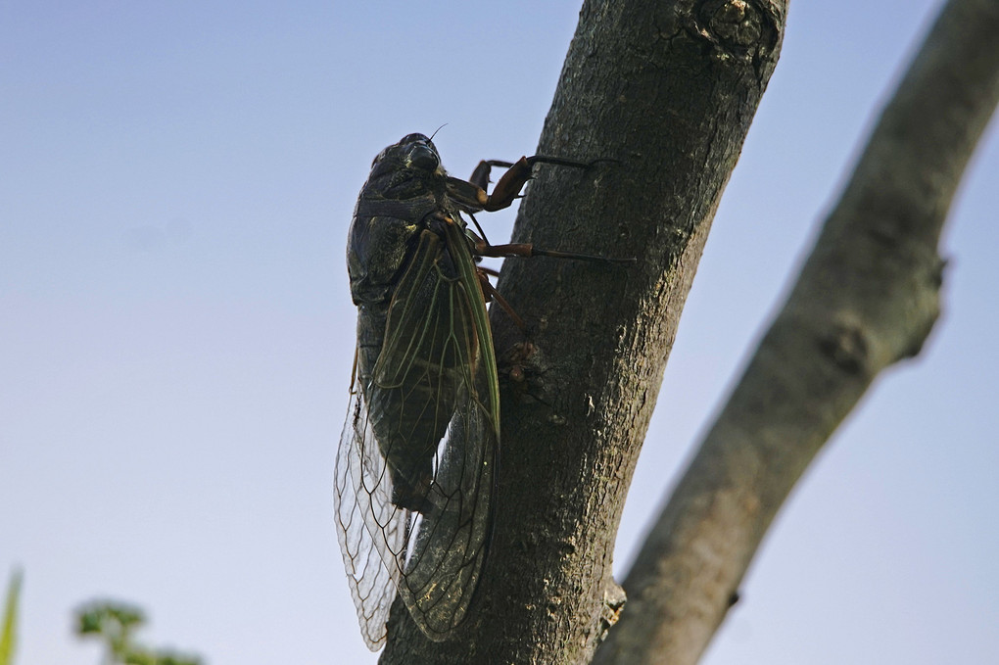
Prompt: Before I do anything, I need to know how wide the black cicada on branch at [422, 390] is.
Response: Roughly 1.8 centimeters.

Prompt: Estimate the actual length of the black cicada on branch at [422, 390].
Response: It's 6.3 centimeters long.

Prompt: Camera distance of the black cicada on branch at [422, 390]?
Response: I'd say 15.8 centimeters.

